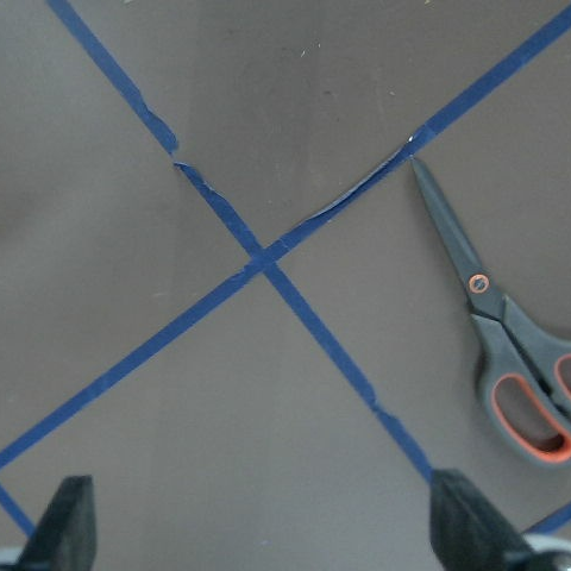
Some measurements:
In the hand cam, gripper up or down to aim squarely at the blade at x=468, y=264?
Up.
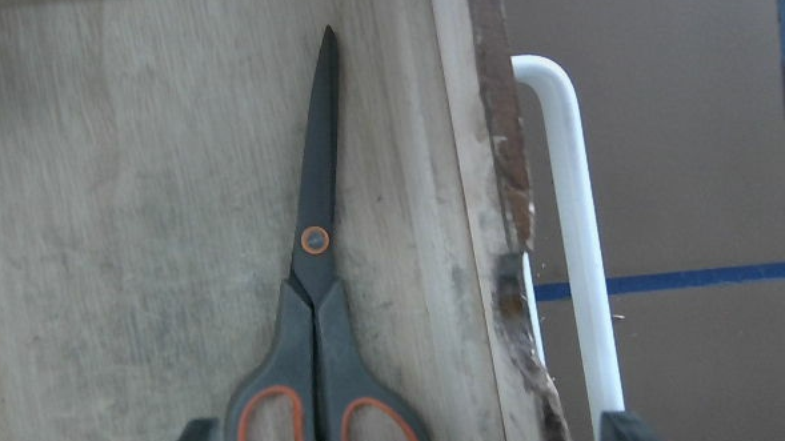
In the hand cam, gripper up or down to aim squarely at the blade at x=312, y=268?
Up.
